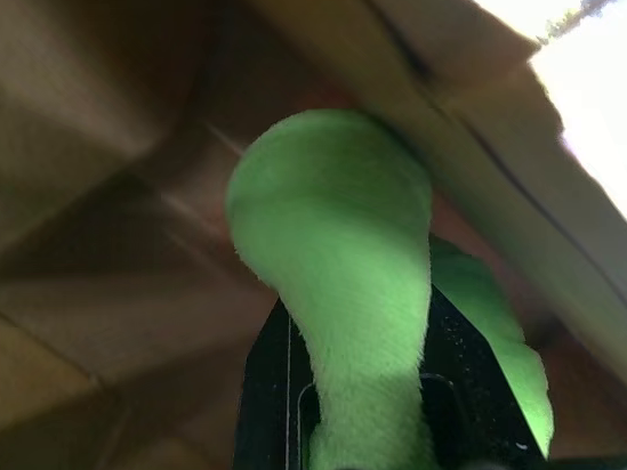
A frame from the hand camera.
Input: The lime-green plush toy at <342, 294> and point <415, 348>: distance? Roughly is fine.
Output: 13 mm.
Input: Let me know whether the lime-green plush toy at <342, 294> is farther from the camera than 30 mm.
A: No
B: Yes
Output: B
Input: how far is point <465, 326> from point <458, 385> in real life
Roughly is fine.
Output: 13 mm.
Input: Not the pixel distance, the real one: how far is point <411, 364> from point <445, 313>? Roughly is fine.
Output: 16 mm.
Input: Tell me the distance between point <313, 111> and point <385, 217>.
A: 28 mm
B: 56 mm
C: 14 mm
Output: A
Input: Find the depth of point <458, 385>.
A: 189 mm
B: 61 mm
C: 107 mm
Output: B
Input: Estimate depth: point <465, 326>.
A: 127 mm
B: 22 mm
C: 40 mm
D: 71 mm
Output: D
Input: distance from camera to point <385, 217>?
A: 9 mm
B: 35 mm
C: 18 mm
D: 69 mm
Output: D
